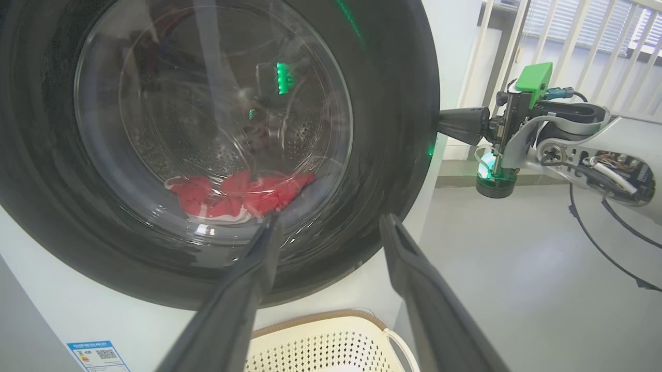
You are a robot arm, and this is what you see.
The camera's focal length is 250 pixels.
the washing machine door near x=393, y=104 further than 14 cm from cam Yes
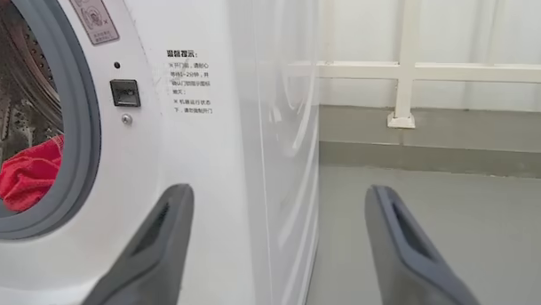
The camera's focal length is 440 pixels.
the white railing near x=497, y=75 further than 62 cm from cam Yes
